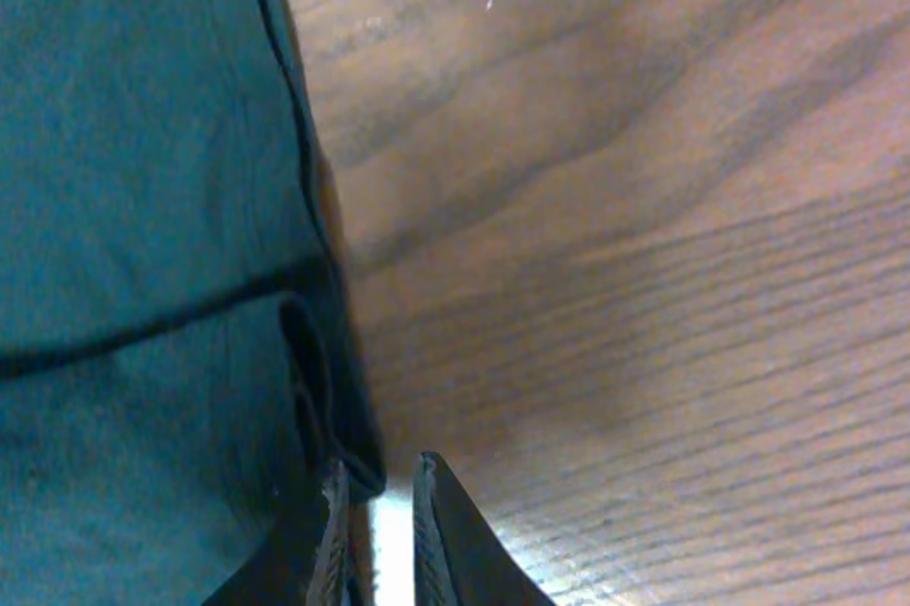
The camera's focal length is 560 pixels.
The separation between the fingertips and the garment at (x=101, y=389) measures 0.077 m.
